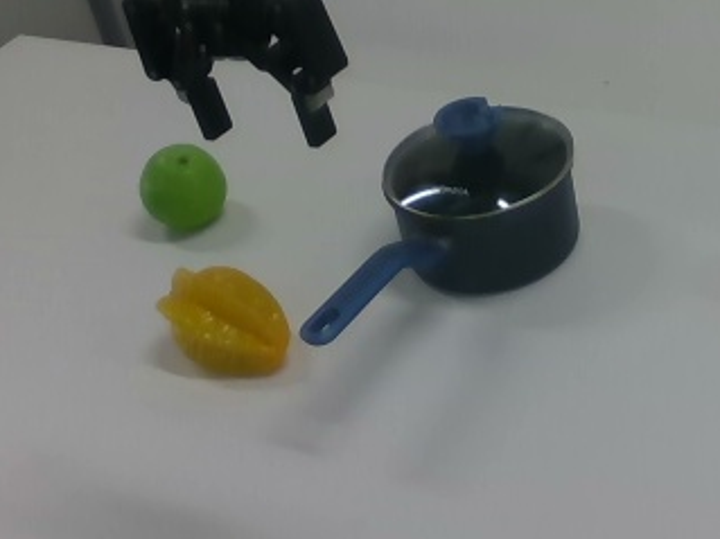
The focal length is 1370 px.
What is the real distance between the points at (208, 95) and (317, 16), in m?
0.126
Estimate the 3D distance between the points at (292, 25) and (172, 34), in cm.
12.8
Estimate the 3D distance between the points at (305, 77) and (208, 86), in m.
0.102
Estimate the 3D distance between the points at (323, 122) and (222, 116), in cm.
10.0
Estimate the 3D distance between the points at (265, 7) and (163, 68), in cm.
11.1
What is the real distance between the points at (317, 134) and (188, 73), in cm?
9.7
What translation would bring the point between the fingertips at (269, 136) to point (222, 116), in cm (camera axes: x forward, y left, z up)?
2.2, 3.6, 1.4
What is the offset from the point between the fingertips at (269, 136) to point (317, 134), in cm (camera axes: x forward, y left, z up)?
-3.5, -3.7, 0.0
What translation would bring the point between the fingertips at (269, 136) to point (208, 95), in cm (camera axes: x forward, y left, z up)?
1.2, 4.2, 2.7
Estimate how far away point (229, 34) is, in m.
0.820
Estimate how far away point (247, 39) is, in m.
0.819
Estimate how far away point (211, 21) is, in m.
0.821
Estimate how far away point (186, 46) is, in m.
0.849
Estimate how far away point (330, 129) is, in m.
0.848
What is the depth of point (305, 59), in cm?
80.8
